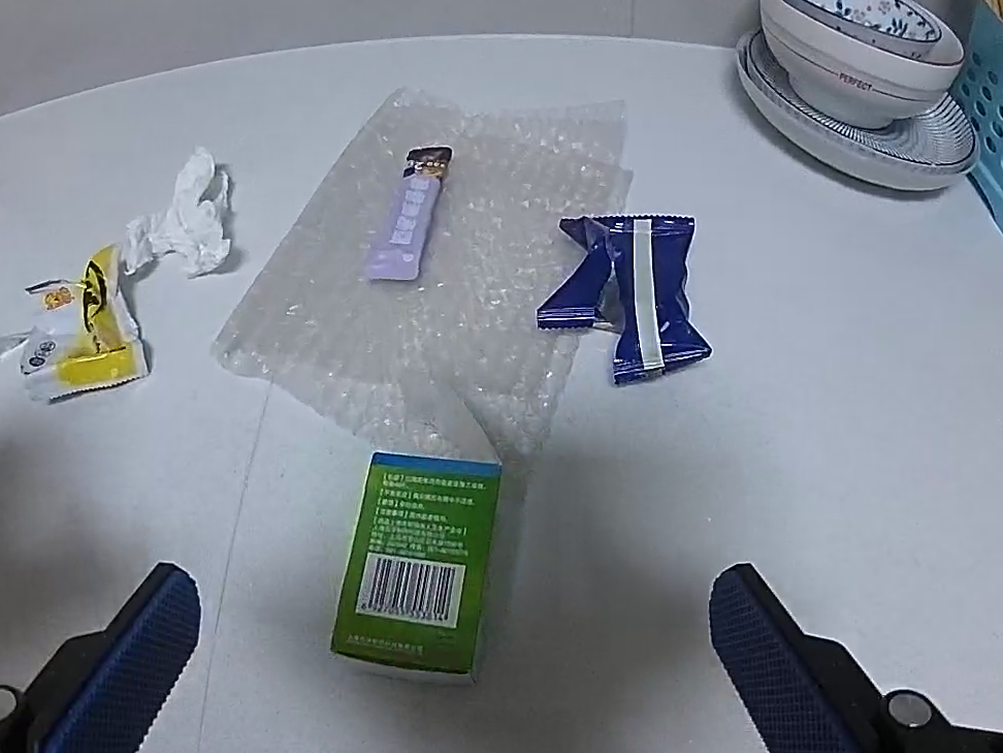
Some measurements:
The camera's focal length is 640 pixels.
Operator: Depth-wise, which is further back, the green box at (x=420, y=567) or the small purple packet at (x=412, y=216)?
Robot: small purple packet
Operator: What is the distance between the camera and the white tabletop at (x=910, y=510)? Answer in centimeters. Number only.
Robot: 24.0
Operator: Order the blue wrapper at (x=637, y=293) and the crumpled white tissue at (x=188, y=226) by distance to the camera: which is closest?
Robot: blue wrapper
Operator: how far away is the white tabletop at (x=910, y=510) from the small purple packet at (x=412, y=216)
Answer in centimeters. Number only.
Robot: 29.7
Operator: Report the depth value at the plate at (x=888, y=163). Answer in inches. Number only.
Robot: 12.0
